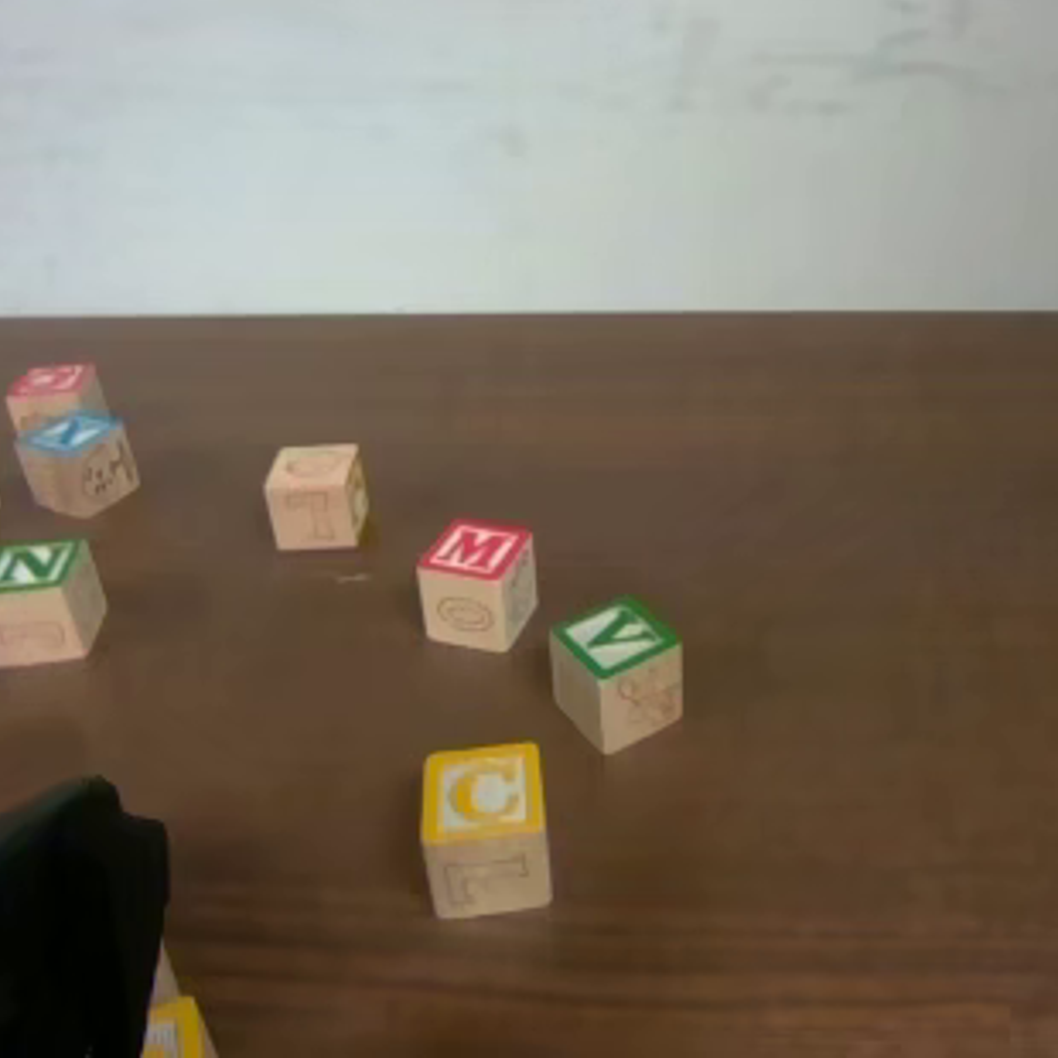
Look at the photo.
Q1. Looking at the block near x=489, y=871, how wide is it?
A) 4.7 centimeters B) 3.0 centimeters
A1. B)

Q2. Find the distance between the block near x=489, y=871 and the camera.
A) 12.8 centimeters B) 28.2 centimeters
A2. B)

